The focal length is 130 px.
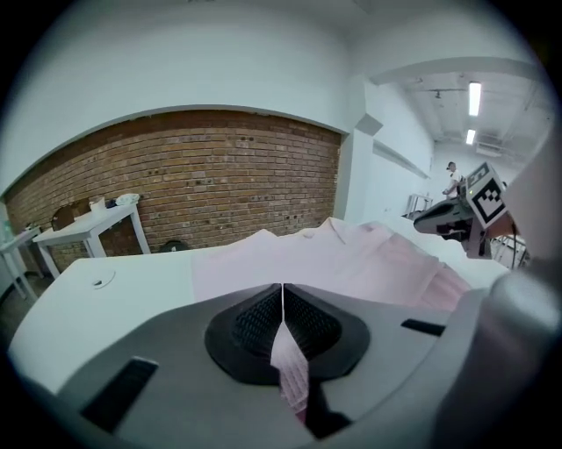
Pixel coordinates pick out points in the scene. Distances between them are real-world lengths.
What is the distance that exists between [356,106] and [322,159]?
72.4 centimetres

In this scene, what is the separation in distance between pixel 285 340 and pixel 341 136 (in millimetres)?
1841

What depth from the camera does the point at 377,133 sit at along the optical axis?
1460mm

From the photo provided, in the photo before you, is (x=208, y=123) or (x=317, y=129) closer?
(x=208, y=123)

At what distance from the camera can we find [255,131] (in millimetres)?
1010

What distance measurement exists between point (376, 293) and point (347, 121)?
171.4cm

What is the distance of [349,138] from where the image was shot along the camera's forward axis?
4.146 ft

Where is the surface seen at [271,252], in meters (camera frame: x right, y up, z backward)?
(-0.017, -0.060, -0.243)

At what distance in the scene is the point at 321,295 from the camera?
3.32 inches

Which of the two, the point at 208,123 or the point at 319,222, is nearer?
the point at 208,123

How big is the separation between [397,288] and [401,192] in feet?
12.26

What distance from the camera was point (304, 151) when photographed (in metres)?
1.25

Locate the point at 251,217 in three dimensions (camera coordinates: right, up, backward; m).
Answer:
(-0.283, 0.029, -1.256)

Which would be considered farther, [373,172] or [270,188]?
[373,172]

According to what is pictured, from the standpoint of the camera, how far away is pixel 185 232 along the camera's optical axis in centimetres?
103.0

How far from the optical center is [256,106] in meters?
0.83

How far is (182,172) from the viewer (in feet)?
2.88

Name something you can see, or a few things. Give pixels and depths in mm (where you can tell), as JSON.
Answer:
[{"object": "brick wall", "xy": [194, 176], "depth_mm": 932}, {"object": "white side table", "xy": [88, 229]}]
